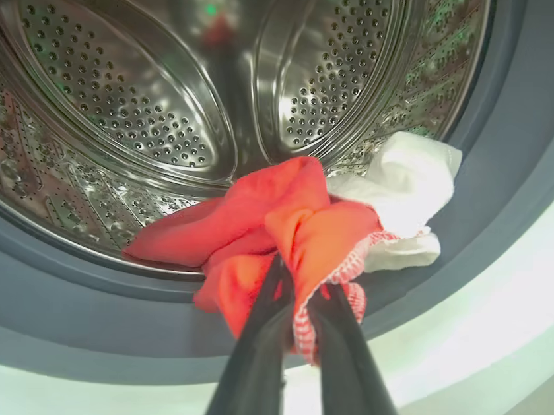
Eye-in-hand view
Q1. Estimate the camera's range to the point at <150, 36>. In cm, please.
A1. Roughly 41 cm.

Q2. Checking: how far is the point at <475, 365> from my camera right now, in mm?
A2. 221 mm.

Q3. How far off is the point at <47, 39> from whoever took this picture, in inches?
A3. The depth is 16 in.

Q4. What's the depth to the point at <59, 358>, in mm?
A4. The depth is 168 mm.

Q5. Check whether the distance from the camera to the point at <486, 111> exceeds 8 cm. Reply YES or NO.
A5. YES.

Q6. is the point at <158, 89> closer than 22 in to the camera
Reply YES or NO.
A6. YES.

